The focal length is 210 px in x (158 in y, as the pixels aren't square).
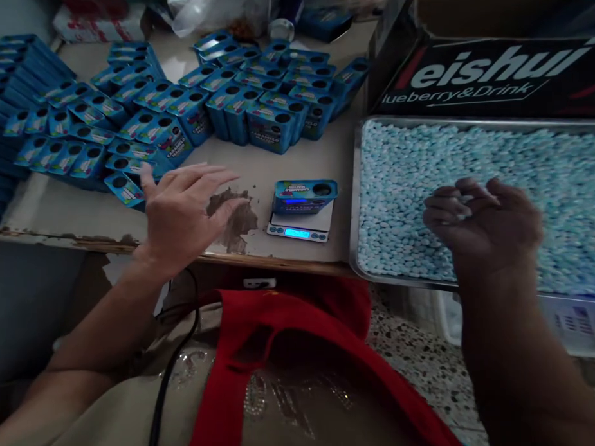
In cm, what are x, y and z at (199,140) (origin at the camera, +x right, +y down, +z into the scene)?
(-19.6, -22.1, 38.3)

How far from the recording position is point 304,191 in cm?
28.2

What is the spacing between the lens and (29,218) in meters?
0.301

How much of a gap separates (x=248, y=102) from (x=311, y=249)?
33.9 centimetres

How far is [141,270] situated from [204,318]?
0.163 m

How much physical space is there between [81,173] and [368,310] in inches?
23.48

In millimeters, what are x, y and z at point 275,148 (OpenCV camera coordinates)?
(-44, -189, 398)

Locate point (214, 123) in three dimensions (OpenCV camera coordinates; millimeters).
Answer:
(-152, -246, 357)

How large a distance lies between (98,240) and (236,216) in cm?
26.9

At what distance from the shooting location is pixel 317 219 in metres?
0.378

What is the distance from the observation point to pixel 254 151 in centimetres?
40.4

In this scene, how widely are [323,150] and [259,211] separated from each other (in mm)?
213

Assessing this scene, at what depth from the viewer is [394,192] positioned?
41.3 centimetres

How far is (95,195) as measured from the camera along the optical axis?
32.7 cm

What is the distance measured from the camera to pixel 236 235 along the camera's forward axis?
0.352 meters

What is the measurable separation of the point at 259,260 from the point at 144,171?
0.239 m

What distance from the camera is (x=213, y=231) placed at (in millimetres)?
197

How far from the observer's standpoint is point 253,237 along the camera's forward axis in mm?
357
